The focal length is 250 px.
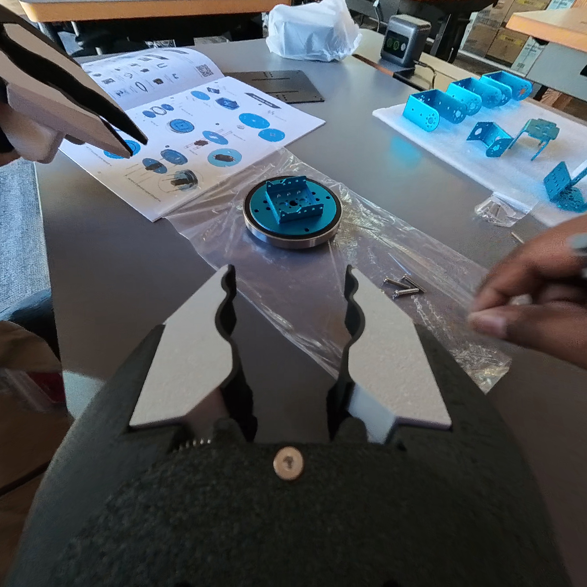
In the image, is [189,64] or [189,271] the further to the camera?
[189,64]

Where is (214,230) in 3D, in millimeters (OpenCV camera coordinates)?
(-74, -59, 231)

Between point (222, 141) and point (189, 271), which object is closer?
point (189, 271)

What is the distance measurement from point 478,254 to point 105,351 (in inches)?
12.54

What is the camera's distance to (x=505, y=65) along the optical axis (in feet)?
9.655

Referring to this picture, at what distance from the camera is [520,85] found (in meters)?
0.416

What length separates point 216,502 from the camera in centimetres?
4.4

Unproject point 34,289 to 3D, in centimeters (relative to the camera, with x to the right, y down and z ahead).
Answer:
(-110.4, -1.9, 104.9)

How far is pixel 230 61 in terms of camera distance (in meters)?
0.467

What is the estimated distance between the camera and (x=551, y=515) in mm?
132

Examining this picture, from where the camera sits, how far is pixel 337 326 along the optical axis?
0.185 metres

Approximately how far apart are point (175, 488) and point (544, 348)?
14.0cm

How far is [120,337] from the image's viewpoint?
17.2 cm

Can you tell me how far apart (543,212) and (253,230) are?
31.0cm

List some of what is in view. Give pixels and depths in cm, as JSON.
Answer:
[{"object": "black plate", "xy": [276, 86], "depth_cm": 41.5}, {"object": "booklet", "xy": [190, 127], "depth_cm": 32.8}, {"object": "round plate", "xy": [295, 230], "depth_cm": 21.5}, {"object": "plastic sheet", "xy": [286, 301], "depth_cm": 19.4}]

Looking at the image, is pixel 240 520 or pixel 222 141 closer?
pixel 240 520

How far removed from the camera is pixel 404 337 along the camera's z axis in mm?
85

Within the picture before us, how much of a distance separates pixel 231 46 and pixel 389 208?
1.796 feet
